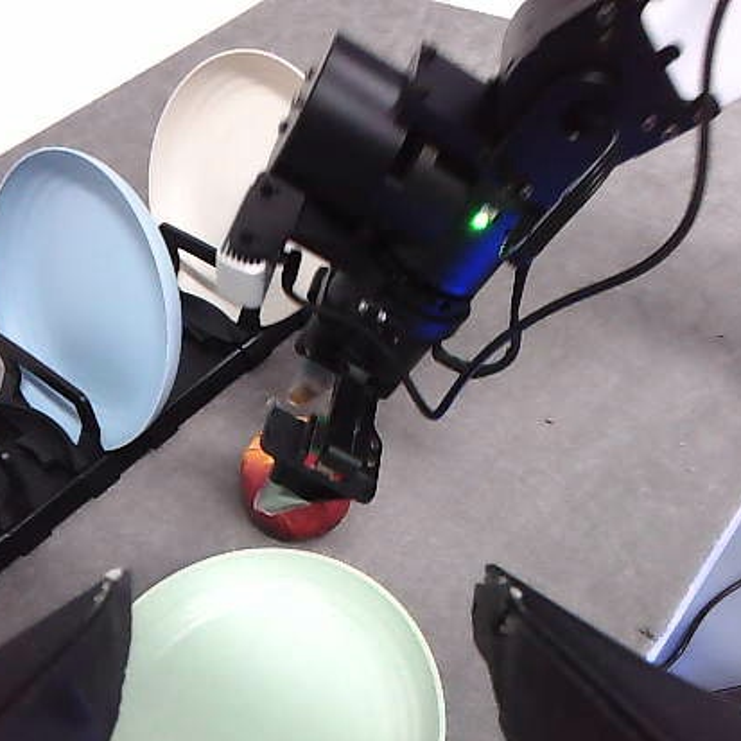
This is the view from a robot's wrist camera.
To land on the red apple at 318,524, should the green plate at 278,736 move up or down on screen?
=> up
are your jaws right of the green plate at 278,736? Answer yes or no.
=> yes
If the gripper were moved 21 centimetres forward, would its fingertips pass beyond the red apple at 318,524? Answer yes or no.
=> no
